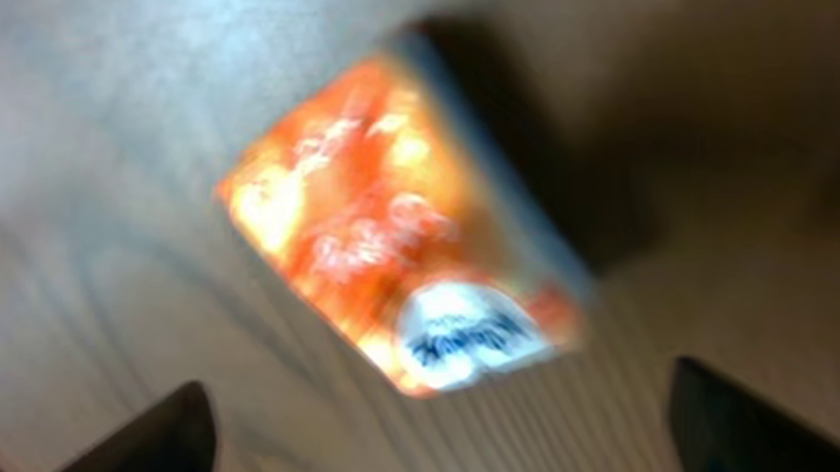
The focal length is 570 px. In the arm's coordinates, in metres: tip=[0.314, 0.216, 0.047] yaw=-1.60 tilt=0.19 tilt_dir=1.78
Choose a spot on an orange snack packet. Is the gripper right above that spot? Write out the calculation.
Orange snack packet: at (384, 209)
Going straight down, the gripper lands at: (448, 316)
Offset right in the picture: about -0.014 m
Offset up in the picture: about 0.024 m
Picture right, in the arm's axes = (cos(yaw), sin(yaw)) = (cos(-1.60), sin(-1.60)) = (-0.029, -1.000)
Picture up, in the arm's axes = (-sin(yaw), cos(yaw)) = (1.000, -0.029)
Move = offset right * picture right + offset up * picture up = -0.014 * (-0.029, -1.000) + 0.024 * (1.000, -0.029) = (0.024, 0.013) m
New position = tip + move = (0.314, 0.216) + (0.024, 0.013) = (0.338, 0.229) m
Length of the move = sqrt(0.024^2 + 0.013^2) = 0.027 m
Lined up (within 0.02 m)? 0.027 >= 0.02, so no
